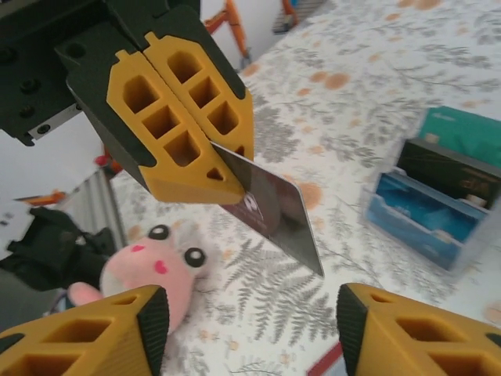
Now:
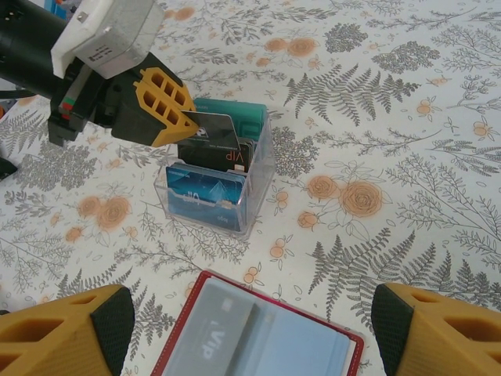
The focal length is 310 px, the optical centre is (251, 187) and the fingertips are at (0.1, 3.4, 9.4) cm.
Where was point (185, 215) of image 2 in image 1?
[383, 227]
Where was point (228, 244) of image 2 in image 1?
[427, 278]
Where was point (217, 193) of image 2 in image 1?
[435, 220]
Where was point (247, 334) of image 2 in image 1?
out of view
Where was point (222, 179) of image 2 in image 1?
[451, 208]
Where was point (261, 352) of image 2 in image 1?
out of view
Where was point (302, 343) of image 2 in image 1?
out of view
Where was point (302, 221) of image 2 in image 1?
out of view
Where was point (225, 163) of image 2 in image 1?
[457, 189]
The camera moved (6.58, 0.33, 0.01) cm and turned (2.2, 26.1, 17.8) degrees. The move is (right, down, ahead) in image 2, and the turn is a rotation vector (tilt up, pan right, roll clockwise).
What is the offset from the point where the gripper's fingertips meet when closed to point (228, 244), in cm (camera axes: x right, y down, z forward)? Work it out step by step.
Match in image 1: (427, 278)
Lens distortion: small
Without the rotation = (427, 278) rotated by (-2.2, -26.1, -17.8) degrees = (290, 247)
Disparity in x = 290 - 228 = 62 px
Pixels from centre = 290 - 251 = 39 px
Depth = (focal length * move right - pixels from centre * move ahead) / disparity = (310 * 6.58 - 39 * 0.01) / 62 = (2039.8 - 0.39) / 62 = 2039.41 / 62 = 32.9 cm
Right of the camera = (x - centre x) * depth / focal length = (228 - 251) * 32.9 / 310 = -2.4 cm
Down from the camera = (y - centre y) * depth / focal length = (244 - 187) * 32.9 / 310 = 6.0 cm
From the fingertips = (right, down, depth) - fingertips = (-2.4, 6.0, 32.9) - (0.1, 3.4, 9.4) = (-2.5, 2.6, 23.5) cm
Is that point where the fingertips would close? no
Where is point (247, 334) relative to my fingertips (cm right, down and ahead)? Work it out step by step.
Match in image 1: out of view, so can't triangulate
Estimated depth ~ 26.5 cm
Right of the camera = (x - centre x) * depth / focal length = (247 - 251) * 26.5 / 310 = -0.3 cm
Down from the camera = (y - centre y) * depth / focal length = (334 - 187) * 26.5 / 310 = 12.6 cm
From the fingertips = (right, down, depth) - fingertips = (-0.3, 12.6, 26.5) - (0.1, 3.4, 9.4) = (-0.4, 9.2, 17.1) cm
Is that point where the fingertips would close? no
